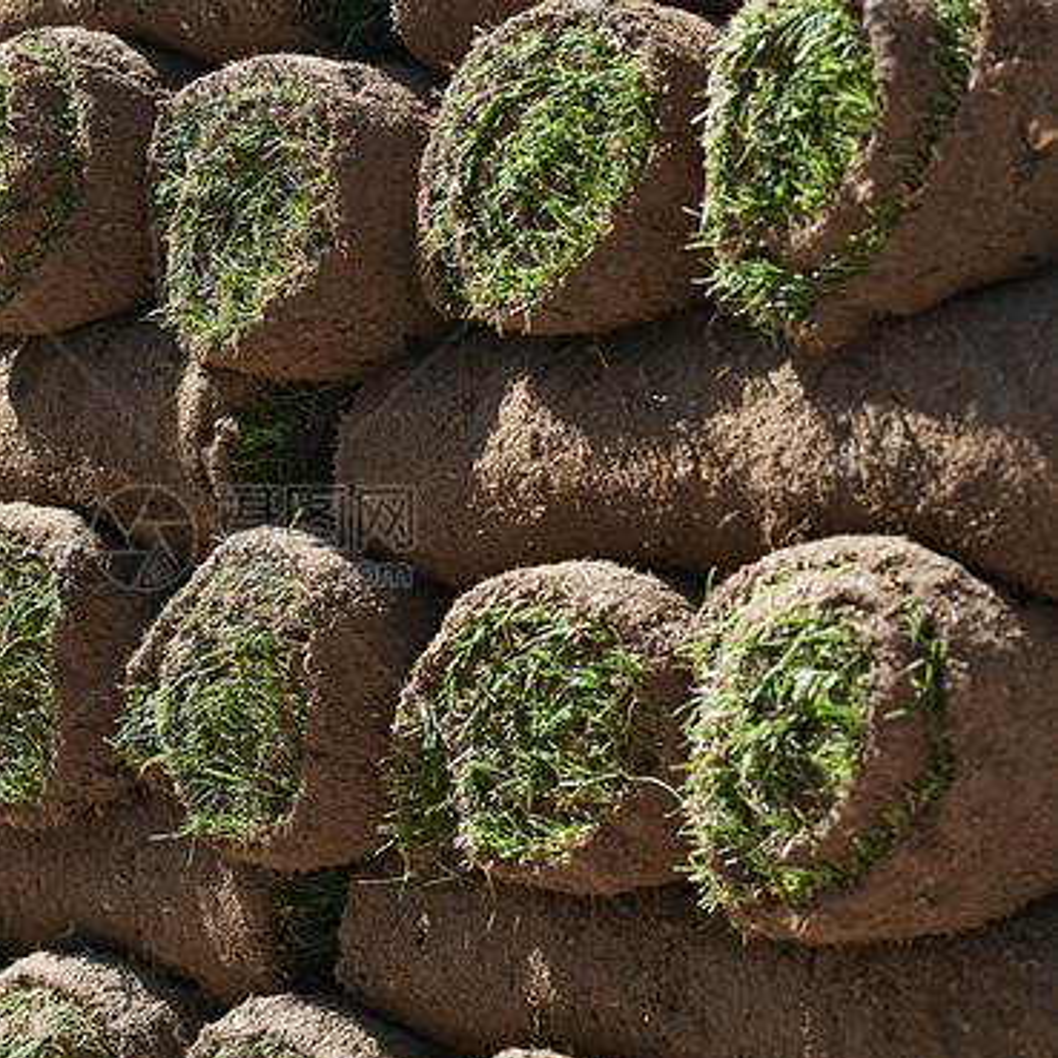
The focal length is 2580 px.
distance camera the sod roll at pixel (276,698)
I'd say 1637 millimetres.
